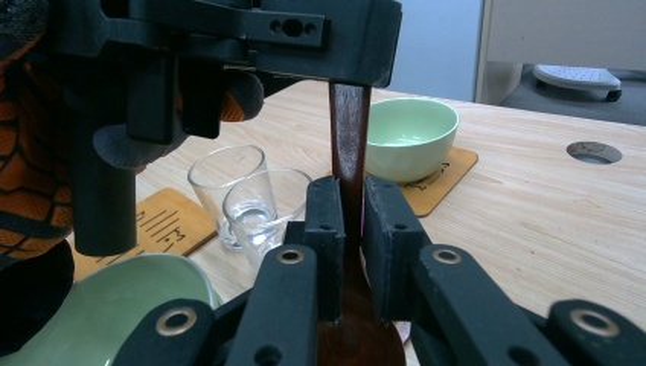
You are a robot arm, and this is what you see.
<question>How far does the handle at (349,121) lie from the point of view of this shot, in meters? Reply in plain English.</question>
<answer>It's roughly 0.089 metres from the lens.</answer>
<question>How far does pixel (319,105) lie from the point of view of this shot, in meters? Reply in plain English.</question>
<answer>It's roughly 0.614 metres from the lens.</answer>
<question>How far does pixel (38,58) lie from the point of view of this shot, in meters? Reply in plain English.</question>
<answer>It's roughly 0.120 metres from the lens.</answer>
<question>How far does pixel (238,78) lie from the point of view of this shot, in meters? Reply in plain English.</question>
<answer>It's roughly 0.138 metres from the lens.</answer>
